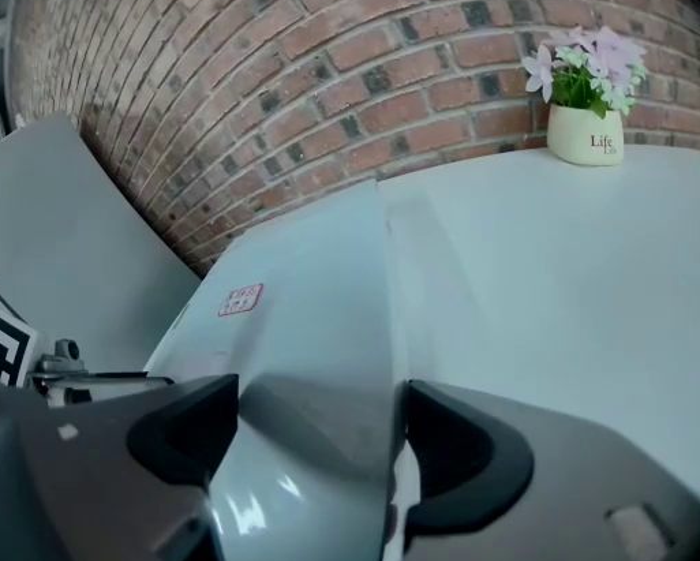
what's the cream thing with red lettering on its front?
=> it's a small flower pot.
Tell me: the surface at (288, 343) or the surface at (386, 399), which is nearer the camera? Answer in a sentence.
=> That would be the surface at (386, 399).
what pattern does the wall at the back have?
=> reddish bricks with pale mortar lines
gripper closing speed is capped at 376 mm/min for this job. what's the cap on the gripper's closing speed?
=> it's capped at 376 mm/min.
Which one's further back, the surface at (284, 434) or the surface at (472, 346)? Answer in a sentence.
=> The surface at (472, 346) lies farther out.
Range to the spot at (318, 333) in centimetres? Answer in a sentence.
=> It's roughly 9.4 cm from the lens.
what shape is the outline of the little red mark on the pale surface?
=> it's roughly a rectangle.
